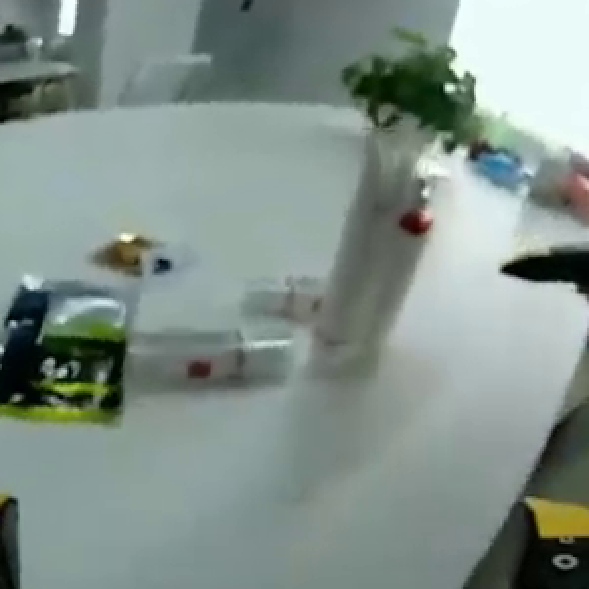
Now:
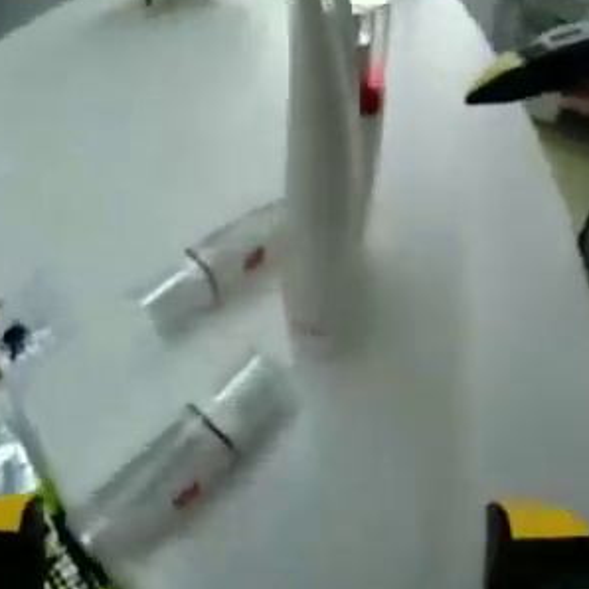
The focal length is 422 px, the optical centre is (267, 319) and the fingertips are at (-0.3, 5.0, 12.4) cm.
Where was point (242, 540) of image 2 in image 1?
[206, 416]
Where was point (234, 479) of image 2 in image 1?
[229, 389]
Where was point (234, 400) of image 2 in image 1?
[261, 349]
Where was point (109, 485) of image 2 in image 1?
[159, 335]
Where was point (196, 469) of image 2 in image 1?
[216, 355]
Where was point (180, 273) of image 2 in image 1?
[275, 286]
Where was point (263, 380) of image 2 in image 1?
[285, 352]
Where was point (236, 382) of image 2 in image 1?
[268, 343]
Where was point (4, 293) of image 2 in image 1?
[170, 240]
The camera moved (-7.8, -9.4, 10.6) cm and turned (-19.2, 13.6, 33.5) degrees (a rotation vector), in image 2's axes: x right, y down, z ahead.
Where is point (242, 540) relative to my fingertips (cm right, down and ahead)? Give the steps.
In image 1: (206, 416)
Lens distortion: too large to triangulate
Depth ≈ 17.6 cm
Right of the camera ≈ -1.2 cm
Down from the camera ≈ 10.2 cm
From the fingertips = (right, down, depth) - fingertips = (-1.2, 10.2, 17.6) - (-0.3, 5.0, 12.4) = (-0.9, 5.2, 5.2) cm
Between the fingers? no
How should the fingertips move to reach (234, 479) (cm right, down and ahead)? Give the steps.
In image 1: (229, 389)
Lens distortion: small
With the camera's turn undone = (229, 389) rotated by (19.2, -13.6, -33.5) degrees = (136, 293)
Shift in y = 293 - 479 = -186 px
Pixels from centre = 293 - 319 = -26 px
Depth = (focal length · move down - pixels from centre · move ahead) / shift = (422 · (-9.4) - (-26) · 10.6) / (-186) = (-3966.8 - (-275.6)) / (-186) = -3691.2 / (-186) = 19.8 cm
Right of the camera ≈ -1.6 cm
Down from the camera ≈ 7.9 cm
From the fingertips = (right, down, depth) - fingertips = (-1.6, 7.9, 19.8) - (-0.3, 5.0, 12.4) = (-1.3, 2.9, 7.4) cm
Between the fingers? no
